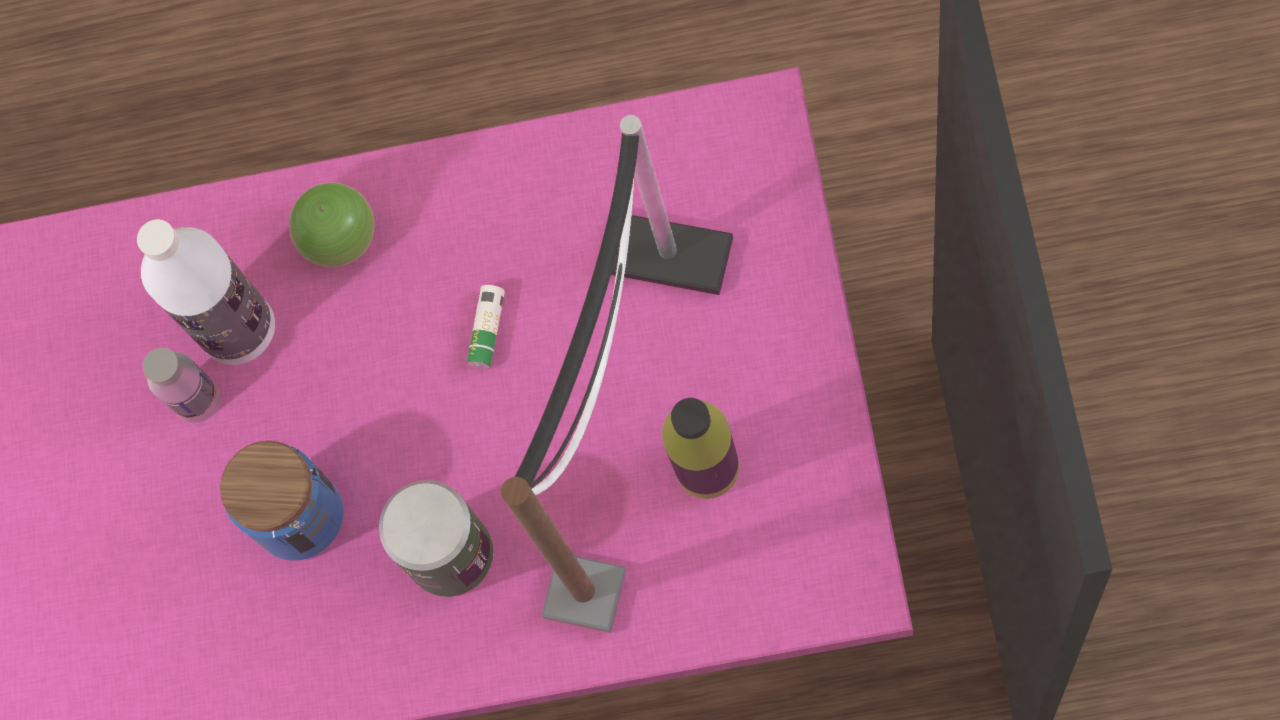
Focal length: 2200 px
Tell me the distance between the camera and the point at (151, 537). Round it. Tell me briefly. The point at (151, 537) sits about 1.9 m away.
Estimate the true distance between the point at (151, 537) and the can at (436, 538). Round it. Tell me briefly. Roughly 0.3 m.
Compute the depth of the battery at (485, 326) in camera coordinates. Round it. Tell me briefly. The depth is 1.9 m.
What's the distance to the can at (436, 538) from the camera position? Round it. Tell me briefly. Depth: 1.7 m.
